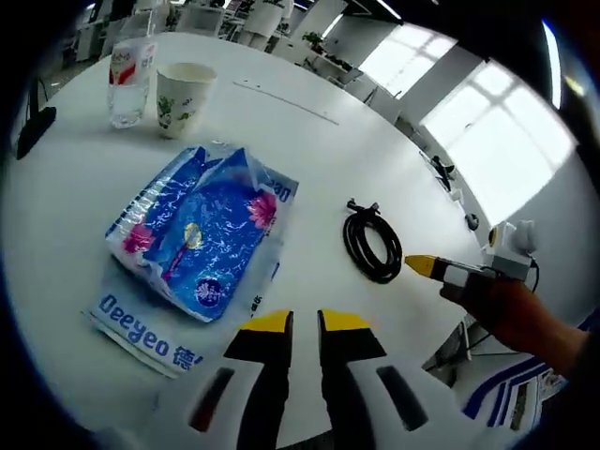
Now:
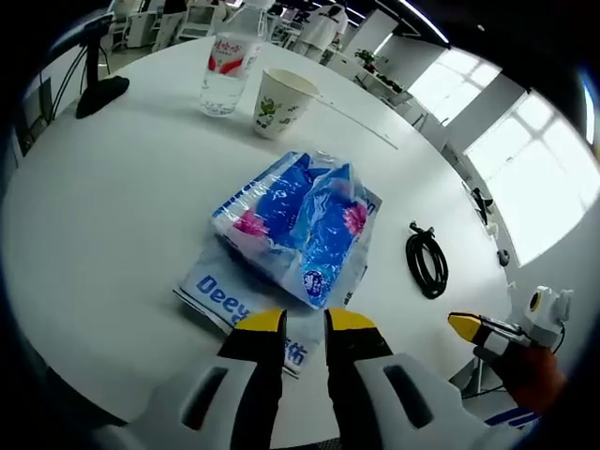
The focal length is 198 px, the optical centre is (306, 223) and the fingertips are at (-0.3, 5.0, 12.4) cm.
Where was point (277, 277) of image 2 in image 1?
[160, 292]
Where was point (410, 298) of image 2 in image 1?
[353, 288]
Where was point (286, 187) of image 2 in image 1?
[178, 188]
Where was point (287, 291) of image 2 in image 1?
[174, 304]
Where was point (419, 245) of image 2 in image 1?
[360, 225]
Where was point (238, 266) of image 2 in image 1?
[134, 282]
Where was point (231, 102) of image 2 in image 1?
[134, 110]
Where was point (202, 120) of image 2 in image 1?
[113, 134]
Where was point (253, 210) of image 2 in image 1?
[143, 221]
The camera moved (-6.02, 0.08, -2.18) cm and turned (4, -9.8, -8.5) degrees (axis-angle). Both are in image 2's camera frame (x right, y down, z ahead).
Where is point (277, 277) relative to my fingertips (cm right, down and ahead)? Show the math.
Same point in image 1: (160, 292)
Lens distortion: too large to triangulate
Depth ≈ 12.5 cm
Right of the camera ≈ -1.9 cm
Down from the camera ≈ 3.6 cm
From the fingertips = (right, down, depth) − fingertips = (-1.9, 3.6, 12.5) − (-0.3, 5.0, 12.4) = (-1.6, -1.4, 0.1) cm
Between the fingers? maybe
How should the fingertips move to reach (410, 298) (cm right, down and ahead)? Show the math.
Same point in image 1: (353, 288)
Lens distortion: too large to triangulate
Depth ≈ 22.0 cm
Right of the camera ≈ 13.5 cm
Down from the camera ≈ 9.8 cm
From the fingertips = (right, down, depth) − fingertips = (13.5, 9.8, 22.0) − (-0.3, 5.0, 12.4) = (13.8, 4.8, 9.6) cm
Between the fingers? no
